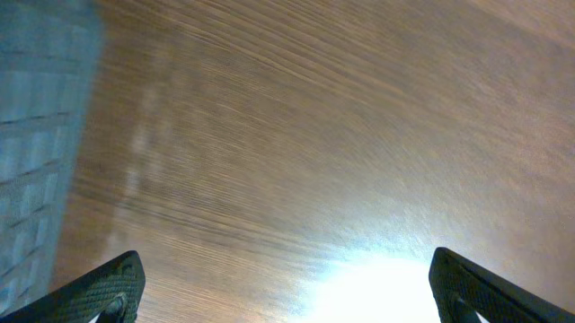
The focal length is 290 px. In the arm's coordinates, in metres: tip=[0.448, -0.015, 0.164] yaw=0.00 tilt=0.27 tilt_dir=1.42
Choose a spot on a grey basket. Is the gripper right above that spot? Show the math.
Grey basket: at (50, 30)
Going straight down, the gripper lands at: (280, 163)
Gap right in the picture: about -0.128 m
Gap up in the picture: about 0.092 m
Picture right, in the arm's axes = (cos(yaw), sin(yaw)) = (cos(0.00), sin(0.00)) = (1.000, 0.000)
Picture up, in the arm's axes = (-sin(yaw), cos(yaw)) = (0.000, 1.000)
Move = gap right * picture right + gap up * picture up = -0.128 * (1.000, 0.000) + 0.092 * (0.000, 1.000) = (-0.128, 0.092) m
Target = tip + move = (0.448, -0.015) + (-0.128, 0.092) = (0.320, 0.077) m
Distance to move = sqrt((-0.128)^2 + 0.092^2) = 0.158 m
Lined up (within 0.02 m)? 0.158 >= 0.02, so no
